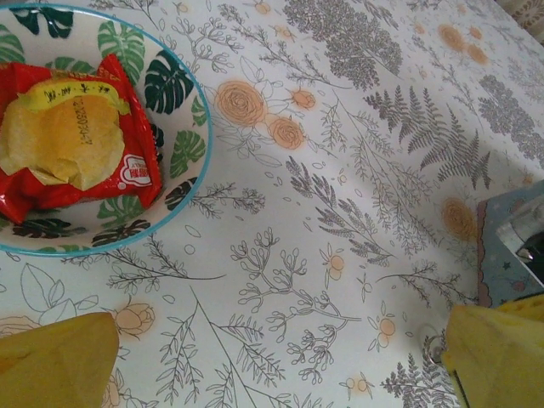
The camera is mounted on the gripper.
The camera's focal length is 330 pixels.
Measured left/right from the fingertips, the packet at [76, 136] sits 9 cm to the left.
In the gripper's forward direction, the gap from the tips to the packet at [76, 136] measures 8 cm.
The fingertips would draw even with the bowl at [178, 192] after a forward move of 7 cm.
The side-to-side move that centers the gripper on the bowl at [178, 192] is 5 cm to the left.
